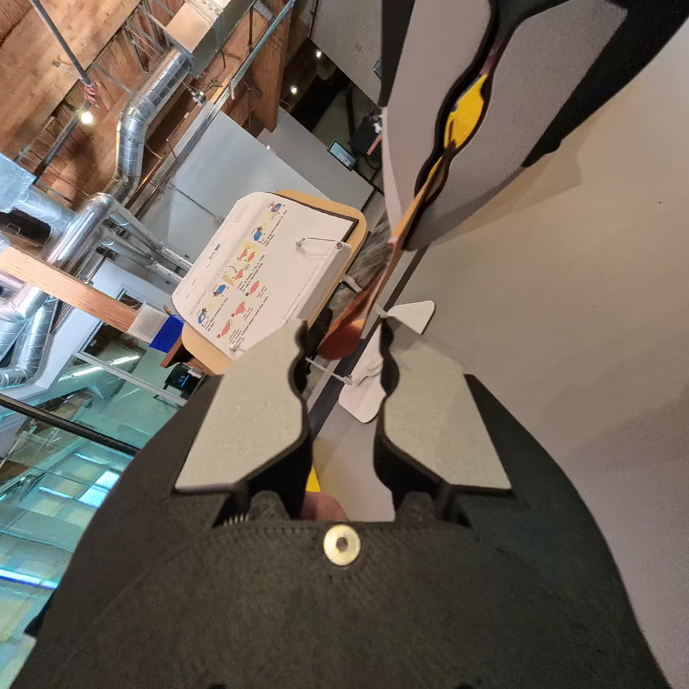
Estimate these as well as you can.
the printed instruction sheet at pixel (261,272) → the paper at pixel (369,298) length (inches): 16.6
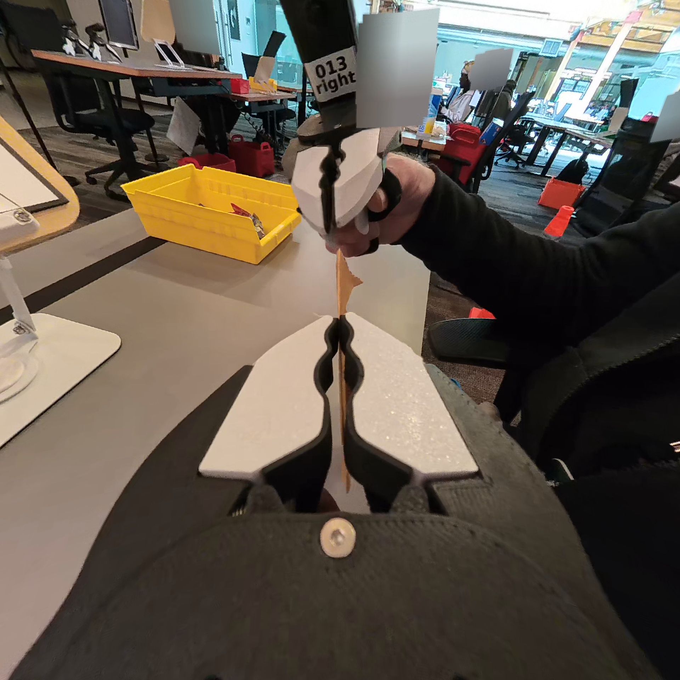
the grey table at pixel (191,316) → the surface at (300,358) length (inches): 17.0
